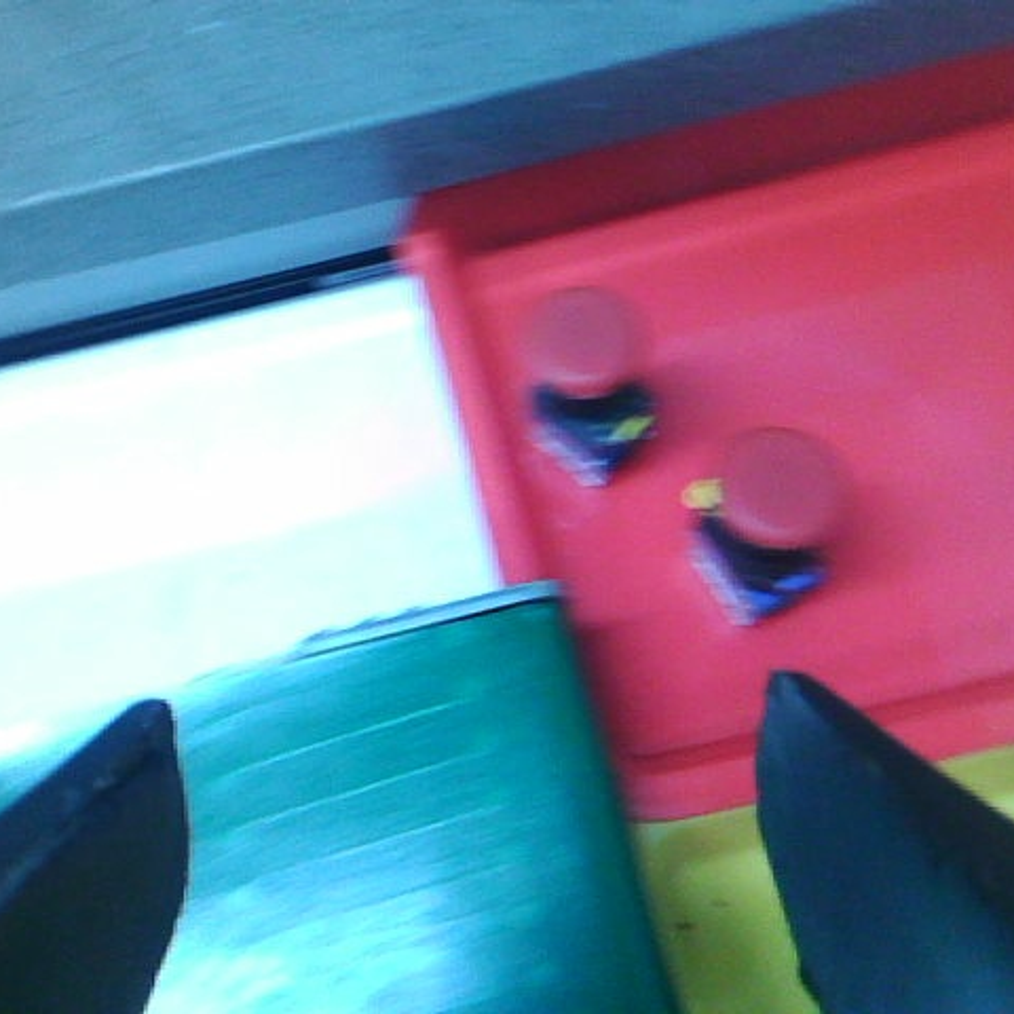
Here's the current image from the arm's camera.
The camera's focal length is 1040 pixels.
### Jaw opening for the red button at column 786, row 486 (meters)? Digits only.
0.035

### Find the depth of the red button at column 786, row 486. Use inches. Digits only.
11.8

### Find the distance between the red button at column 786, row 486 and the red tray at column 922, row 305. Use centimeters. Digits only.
15.1

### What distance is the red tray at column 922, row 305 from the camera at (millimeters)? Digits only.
404

